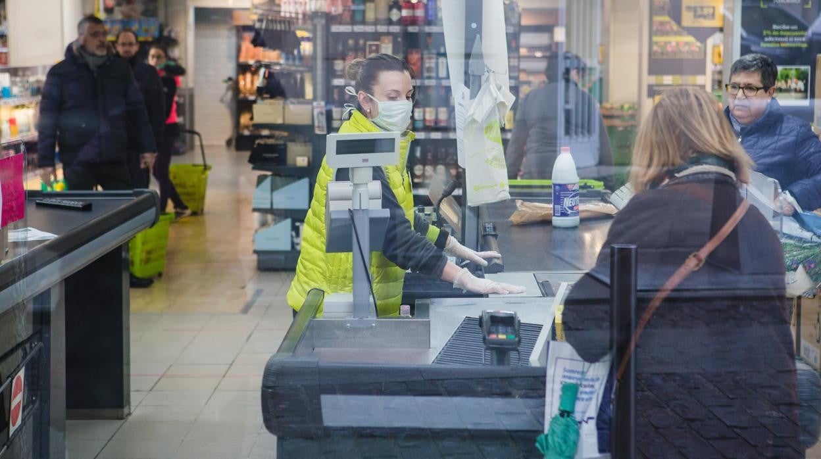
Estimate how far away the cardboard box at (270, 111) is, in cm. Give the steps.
Edges: (252, 111), (284, 111)
Actual span ≈ 19.1 cm
Span in pixels = 284 - 252 = 32 px
Focal length ≈ 1010 px
Depth = focal length * actual span / span in pixels = 1010 * 19.1 / 32 = 602.8 cm
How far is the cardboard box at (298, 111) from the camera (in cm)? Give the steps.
Edges: (283, 113), (312, 113)
Actual span ≈ 16.5 cm
Span in pixels = 312 - 283 = 29 px
Depth = focal length * actual span / span in pixels = 1010 * 16.5 / 29 = 574.7 cm
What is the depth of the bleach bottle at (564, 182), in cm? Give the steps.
Edges: (565, 146), (566, 228)
Actual span ≈ 27.2 cm
Span in pixels = sqrt((566 - 565)^2 + (228 - 146)^2) = 82 px
Depth = focal length * actual span / span in pixels = 1010 * 27.2 / 82 = 335.0 cm
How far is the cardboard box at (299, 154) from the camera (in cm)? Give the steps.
Edges: (286, 154), (312, 154)
Actual span ≈ 15.3 cm
Span in pixels = 312 - 286 = 26 px
Depth = focal length * actual span / span in pixels = 1010 * 15.3 / 26 = 594.3 cm
